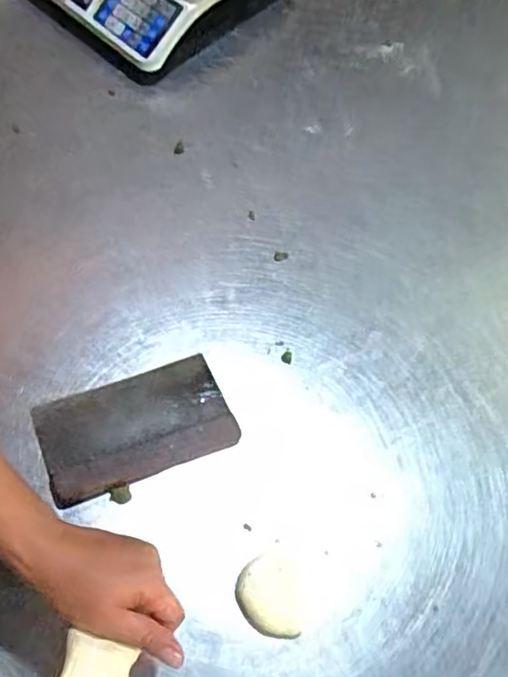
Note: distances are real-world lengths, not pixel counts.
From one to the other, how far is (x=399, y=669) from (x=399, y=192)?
55.1 centimetres

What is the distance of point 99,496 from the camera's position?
1.906ft

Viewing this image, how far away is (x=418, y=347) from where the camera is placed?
72.5cm

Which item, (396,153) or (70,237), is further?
(396,153)

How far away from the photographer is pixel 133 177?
793 millimetres

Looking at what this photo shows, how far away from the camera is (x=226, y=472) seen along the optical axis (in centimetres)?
61.6

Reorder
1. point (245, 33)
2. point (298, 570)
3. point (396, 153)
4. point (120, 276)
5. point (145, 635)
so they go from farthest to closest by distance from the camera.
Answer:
1. point (245, 33)
2. point (396, 153)
3. point (120, 276)
4. point (298, 570)
5. point (145, 635)

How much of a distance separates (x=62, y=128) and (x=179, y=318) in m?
0.329

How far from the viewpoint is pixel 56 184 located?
75.9cm

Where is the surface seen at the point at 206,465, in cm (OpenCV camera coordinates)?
(-5.2, 13.1, 61.7)

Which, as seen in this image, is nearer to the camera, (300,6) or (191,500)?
(191,500)

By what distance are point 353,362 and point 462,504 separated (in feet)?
0.587

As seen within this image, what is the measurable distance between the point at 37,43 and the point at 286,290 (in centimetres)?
54.0

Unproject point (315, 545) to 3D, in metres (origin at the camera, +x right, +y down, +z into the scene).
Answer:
(0.054, 0.201, 0.595)

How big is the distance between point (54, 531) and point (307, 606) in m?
0.259

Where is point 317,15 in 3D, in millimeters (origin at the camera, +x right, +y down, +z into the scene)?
(79, -466, 981)

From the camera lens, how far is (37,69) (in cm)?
86.8

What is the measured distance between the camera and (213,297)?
0.720 meters

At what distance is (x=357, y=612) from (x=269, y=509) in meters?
0.119

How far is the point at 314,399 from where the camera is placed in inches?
26.82

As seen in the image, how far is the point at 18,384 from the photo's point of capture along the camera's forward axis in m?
0.631

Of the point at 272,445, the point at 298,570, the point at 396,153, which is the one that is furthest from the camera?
the point at 396,153

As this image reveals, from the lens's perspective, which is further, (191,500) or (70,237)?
(70,237)
